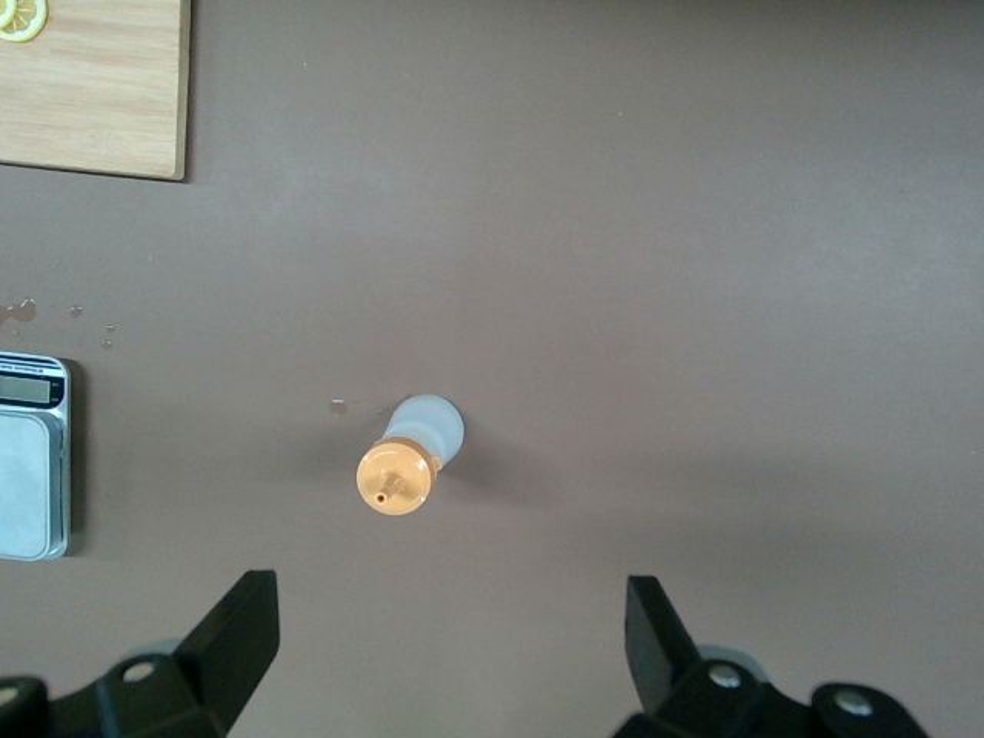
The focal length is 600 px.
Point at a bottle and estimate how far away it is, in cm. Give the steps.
Position in the image: (422, 438)
Edge pixels: (383, 436), (437, 472)
Size in the image = √((437 - 383)² + (472 - 436)²) = 65 px
True size ≈ 4.7 cm
Distance from the camera = focal length × true size / size in the image = 600 × 4.7 / 65 = 43.4 cm
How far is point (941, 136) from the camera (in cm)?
52.3
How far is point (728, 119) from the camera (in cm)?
52.8
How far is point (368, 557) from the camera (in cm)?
59.6
